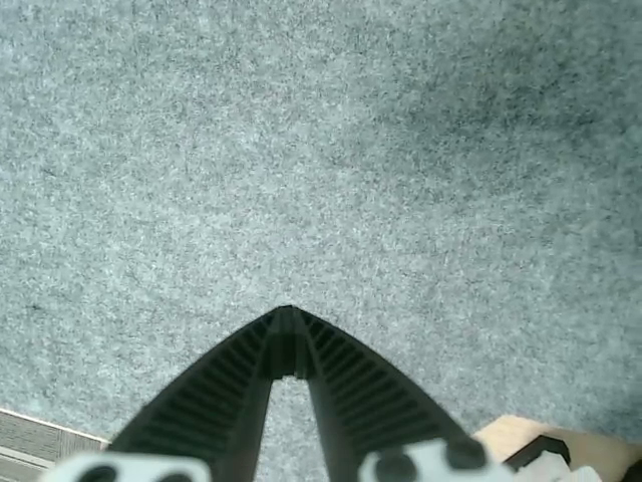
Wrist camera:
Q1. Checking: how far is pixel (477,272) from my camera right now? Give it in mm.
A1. 229

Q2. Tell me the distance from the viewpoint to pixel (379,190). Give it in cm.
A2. 22.5

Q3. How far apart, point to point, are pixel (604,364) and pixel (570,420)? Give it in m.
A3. 0.035

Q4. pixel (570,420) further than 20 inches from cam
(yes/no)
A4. no

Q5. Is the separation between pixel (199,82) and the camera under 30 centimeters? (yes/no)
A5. yes

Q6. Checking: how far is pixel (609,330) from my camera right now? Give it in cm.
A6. 22.7

